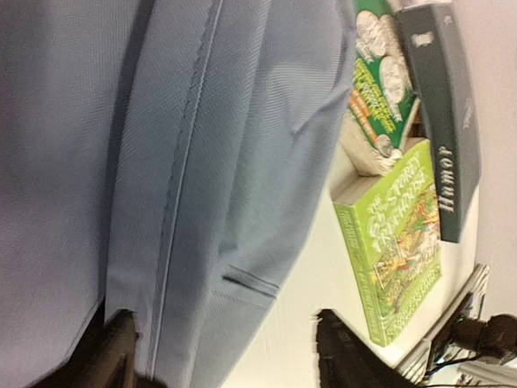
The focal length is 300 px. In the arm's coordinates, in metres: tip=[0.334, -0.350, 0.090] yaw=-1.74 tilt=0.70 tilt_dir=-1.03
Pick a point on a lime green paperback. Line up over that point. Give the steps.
Lime green paperback: pixel (388, 213)
Where the gripper would land: (182, 284)
Error right in the picture: about 0.194 m
Error up in the picture: about 0.013 m
Picture right, in the arm's axes = (cos(yaw), sin(yaw)) = (cos(-1.74), sin(-1.74)) = (-0.168, -0.986)
Picture up, in the arm's axes = (-sin(yaw), cos(yaw)) = (0.986, -0.168)
Move = error right * picture right + error up * picture up = 0.194 * (-0.168, -0.986) + 0.013 * (0.986, -0.168) = (-0.020, -0.193) m
Goal = tip + move = (0.334, -0.350) + (-0.020, -0.193) = (0.314, -0.543) m
Length of the move = sqrt((-0.020)^2 + (-0.193)^2) = 0.194 m
Lined up already (within 0.02 m)? 0.194 >= 0.02, so no
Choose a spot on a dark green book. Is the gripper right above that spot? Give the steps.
Dark green book: pixel (431, 37)
Where the gripper would land: (182, 284)
Error right in the picture: about 0.229 m
Error up in the picture: about 0.174 m
Picture right, in the arm's axes = (cos(yaw), sin(yaw)) = (cos(-1.74), sin(-1.74)) = (-0.168, -0.986)
Picture up, in the arm's axes = (-sin(yaw), cos(yaw)) = (0.986, -0.168)
Move = error right * picture right + error up * picture up = 0.229 * (-0.168, -0.986) + 0.174 * (0.986, -0.168) = (0.133, -0.255) m
Goal = tip + move = (0.334, -0.350) + (0.133, -0.255) = (0.467, -0.605) m
Length of the move = sqrt(0.133^2 + (-0.255)^2) = 0.288 m
Lined up (within 0.02 m)? 0.288 >= 0.02, so no
